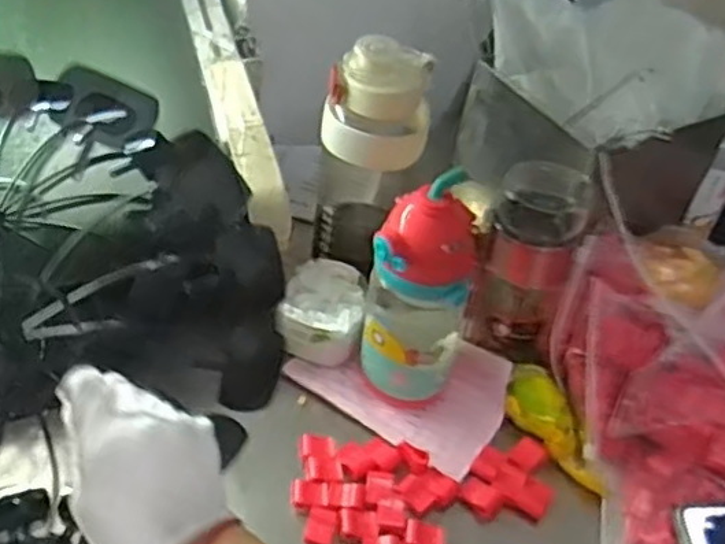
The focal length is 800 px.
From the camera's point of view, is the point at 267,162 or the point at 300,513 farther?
the point at 267,162

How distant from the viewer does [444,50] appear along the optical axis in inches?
36.73

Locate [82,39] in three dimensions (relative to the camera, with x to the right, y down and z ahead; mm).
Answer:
(-286, -239, 775)

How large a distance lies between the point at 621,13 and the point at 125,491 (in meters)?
0.559

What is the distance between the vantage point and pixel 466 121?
0.774 m

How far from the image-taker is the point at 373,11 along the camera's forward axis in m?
0.899

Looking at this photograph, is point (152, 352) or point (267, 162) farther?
point (267, 162)

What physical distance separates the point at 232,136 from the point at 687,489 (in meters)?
0.448

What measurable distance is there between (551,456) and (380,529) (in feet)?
0.514

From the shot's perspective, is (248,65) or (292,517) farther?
(248,65)

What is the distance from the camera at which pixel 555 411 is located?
0.671m

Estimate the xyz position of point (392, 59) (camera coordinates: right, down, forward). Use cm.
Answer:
(2.2, -16.5, 62.6)

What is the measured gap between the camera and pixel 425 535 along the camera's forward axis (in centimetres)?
62.0

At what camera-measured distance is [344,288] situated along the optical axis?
0.734 m

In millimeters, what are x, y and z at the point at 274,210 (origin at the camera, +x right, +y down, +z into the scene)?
(-77, -54, 691)

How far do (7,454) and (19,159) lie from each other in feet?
0.839

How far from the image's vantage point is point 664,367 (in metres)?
0.665

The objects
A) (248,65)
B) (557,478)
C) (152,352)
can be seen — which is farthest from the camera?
(248,65)

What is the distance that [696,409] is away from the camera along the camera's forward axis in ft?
2.124

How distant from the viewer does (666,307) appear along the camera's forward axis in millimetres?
667

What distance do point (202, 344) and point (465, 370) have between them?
0.232 m

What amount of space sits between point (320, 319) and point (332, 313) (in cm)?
1.4

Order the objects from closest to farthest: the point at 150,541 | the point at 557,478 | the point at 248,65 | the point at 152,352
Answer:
the point at 150,541 → the point at 152,352 → the point at 557,478 → the point at 248,65
